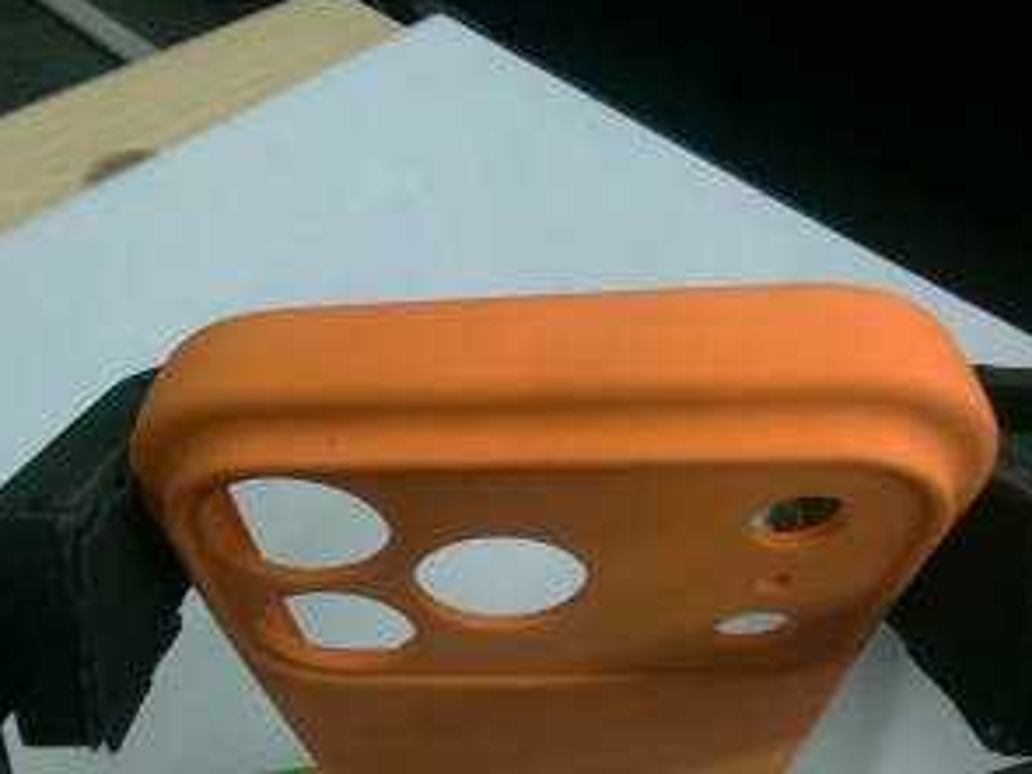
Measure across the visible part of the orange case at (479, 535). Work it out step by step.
Real size ~ 7.1 cm
Edge pixels: (171, 544), (951, 523)
Apparent size = sqrt((951 - 171)**2 + (544 - 523)**2) = 780 px
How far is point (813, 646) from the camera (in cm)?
8.1
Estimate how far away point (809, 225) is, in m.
0.445
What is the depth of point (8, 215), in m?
0.367
